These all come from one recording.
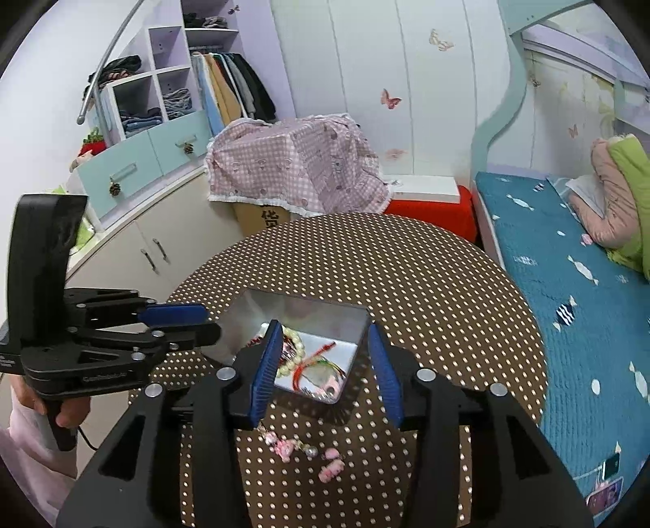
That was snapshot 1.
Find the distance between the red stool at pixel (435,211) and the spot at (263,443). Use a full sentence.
The segment joining the red stool at pixel (435,211) and the spot at (263,443) has a length of 128.7 centimeters.

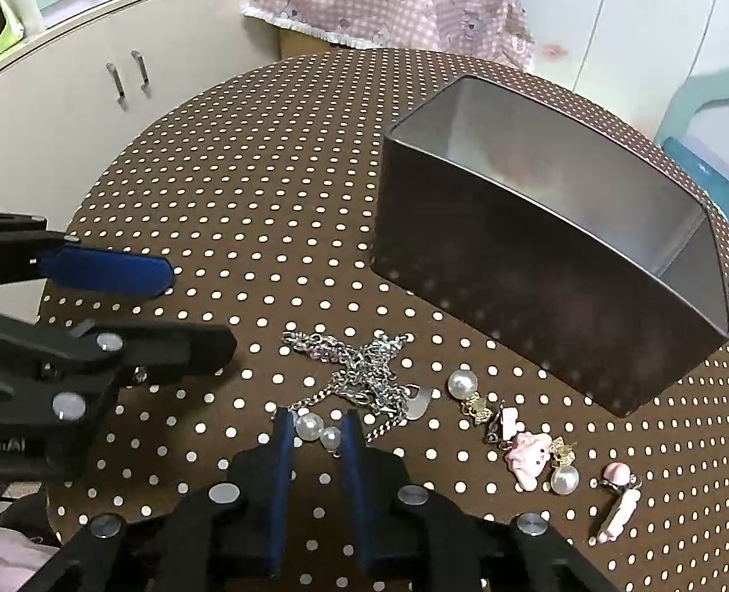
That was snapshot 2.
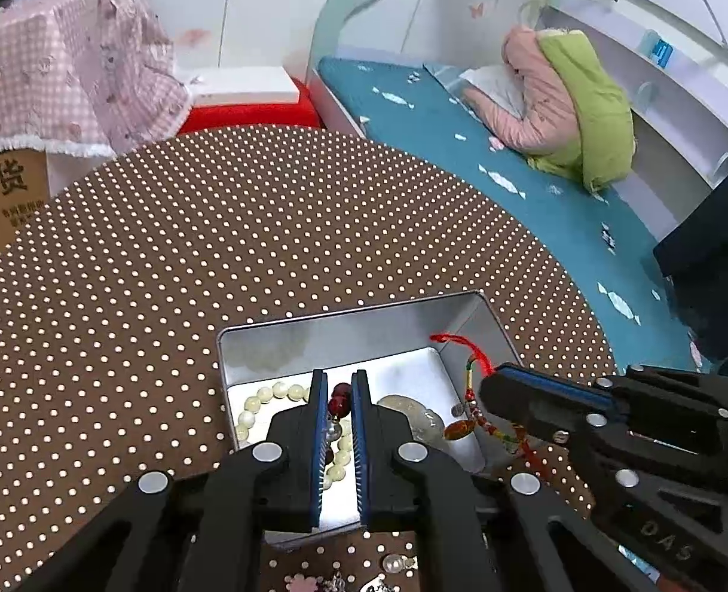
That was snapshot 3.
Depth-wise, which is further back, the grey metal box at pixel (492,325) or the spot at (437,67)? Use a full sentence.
Seen from the camera, of the grey metal box at pixel (492,325) and the spot at (437,67) the further one is the spot at (437,67).

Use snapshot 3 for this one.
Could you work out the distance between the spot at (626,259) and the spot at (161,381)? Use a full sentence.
Taking depth into account, the spot at (626,259) and the spot at (161,381) are 130.1 centimeters apart.

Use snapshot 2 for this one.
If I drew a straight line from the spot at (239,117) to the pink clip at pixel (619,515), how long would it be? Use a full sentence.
The direct distance between the spot at (239,117) and the pink clip at pixel (619,515) works out to 32.3 centimeters.

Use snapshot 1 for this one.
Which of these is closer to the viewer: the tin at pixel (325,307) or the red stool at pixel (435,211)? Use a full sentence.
Between the red stool at pixel (435,211) and the tin at pixel (325,307), the nearer to the camera turns out to be the tin.

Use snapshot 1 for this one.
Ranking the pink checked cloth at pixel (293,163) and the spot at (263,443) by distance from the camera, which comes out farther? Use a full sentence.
Comparing the spot at (263,443) and the pink checked cloth at pixel (293,163), the more distant object is the pink checked cloth at pixel (293,163).

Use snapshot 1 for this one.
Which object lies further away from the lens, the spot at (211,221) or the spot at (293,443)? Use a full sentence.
Between the spot at (211,221) and the spot at (293,443), the one lying at greater depth is the spot at (211,221).

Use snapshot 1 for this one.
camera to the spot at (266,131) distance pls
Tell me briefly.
The depth at the spot at (266,131) is 107.5 centimeters.

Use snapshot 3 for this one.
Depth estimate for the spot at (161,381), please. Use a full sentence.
The z-distance from the camera to the spot at (161,381) is 18.9 centimeters.

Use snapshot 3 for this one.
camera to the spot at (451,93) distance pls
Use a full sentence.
The distance between the camera and the spot at (451,93) comes out to 139.6 centimeters.

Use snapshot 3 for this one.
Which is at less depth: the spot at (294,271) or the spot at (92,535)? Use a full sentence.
Of the spot at (92,535) and the spot at (294,271), the one nearer the lens is the spot at (92,535).

